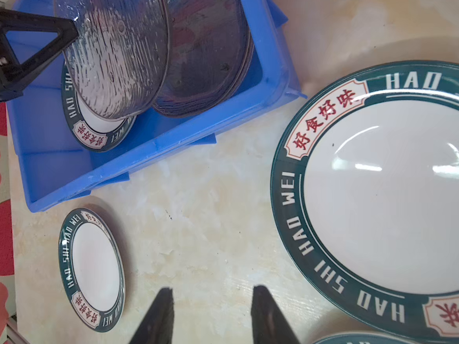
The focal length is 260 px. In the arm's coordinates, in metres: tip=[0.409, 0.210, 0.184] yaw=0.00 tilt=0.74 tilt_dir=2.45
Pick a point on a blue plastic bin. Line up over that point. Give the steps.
Blue plastic bin: at (64, 170)
Where the gripper would land: (316, 210)
Gap right in the image ≈ -0.332 m
Gap up in the image ≈ 0.021 m
Image right, in the arm's axes = (cos(yaw), sin(yaw)) = (cos(0.00), sin(0.00)) = (1.000, 0.000)
Image up, in the arm's axes = (-sin(yaw), cos(yaw)) = (0.000, 1.000)
Move = gap right · image right + gap up · image up = -0.332 · (1.000, 0.000) + 0.021 · (0.000, 1.000) = (-0.332, 0.021) m
Target = tip + move = (0.409, 0.210) + (-0.332, 0.021) = (0.077, 0.231) m
Length of the move = √((-0.332)² + 0.021²) = 0.333 m
Lined up already (within 0.02 m)? 0.333 ≥ 0.02, so no
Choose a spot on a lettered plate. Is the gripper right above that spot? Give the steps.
Lettered plate: at (428, 178)
Where the gripper would land: (316, 210)
Gap right in the image ≈ 0.074 m
Gap up in the image ≈ 0.030 m
Image right, in the arm's axes = (cos(yaw), sin(yaw)) = (cos(0.00), sin(0.00)) = (1.000, 0.000)
Image up, in the arm's axes = (-sin(yaw), cos(yaw)) = (0.000, 1.000)
Move = gap right · image right + gap up · image up = 0.074 · (1.000, 0.000) + 0.030 · (0.000, 1.000) = (0.074, 0.030) m
Target = tip + move = (0.409, 0.210) + (0.074, 0.030) = (0.483, 0.240) m
Length of the move = √(0.074² + 0.030²) = 0.080 m
Lined up (within 0.02 m)? 0.080 ≥ 0.02, so no
